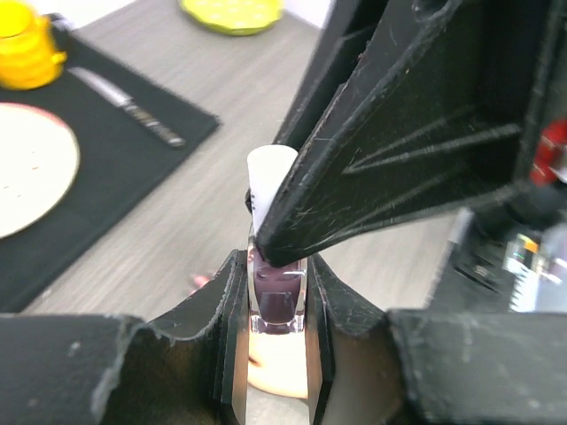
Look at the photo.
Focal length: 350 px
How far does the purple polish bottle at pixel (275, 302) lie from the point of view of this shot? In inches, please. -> 5 in
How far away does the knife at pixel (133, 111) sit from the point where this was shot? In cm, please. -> 50 cm
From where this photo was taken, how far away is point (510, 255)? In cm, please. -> 50 cm
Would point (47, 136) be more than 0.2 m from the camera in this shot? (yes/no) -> Yes
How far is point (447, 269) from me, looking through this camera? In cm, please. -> 47 cm
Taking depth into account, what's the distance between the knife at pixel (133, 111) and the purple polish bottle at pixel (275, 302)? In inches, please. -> 19 in
